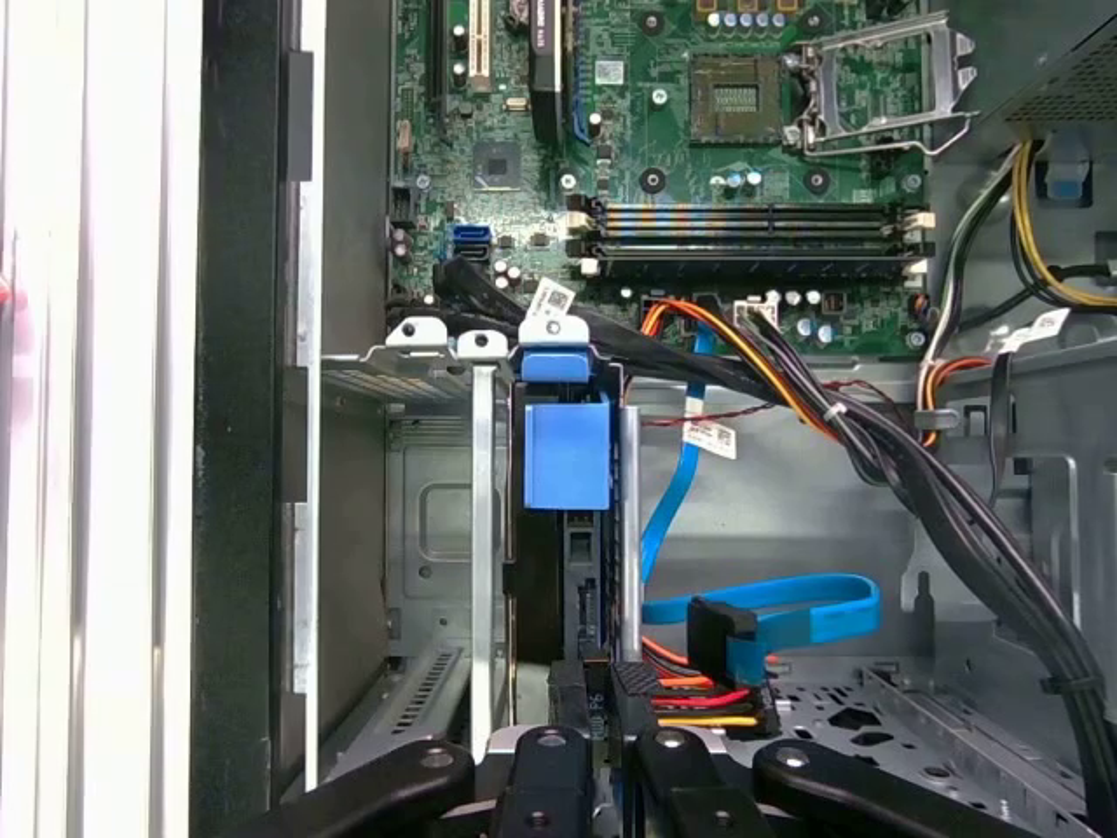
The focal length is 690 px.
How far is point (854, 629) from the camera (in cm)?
18.0
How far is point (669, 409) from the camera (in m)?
0.278
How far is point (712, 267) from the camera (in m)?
0.299
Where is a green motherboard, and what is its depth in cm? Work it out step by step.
Position in the image: (681, 96)
Edges: (393, 172), (924, 179)
Span in the image = √((924 - 393)² + (179 - 172)²) = 531 px
Real span ≈ 24.4 cm
Depth = focal length · real span / span in the image = 690 · 24.4 / 531 = 31.7 cm
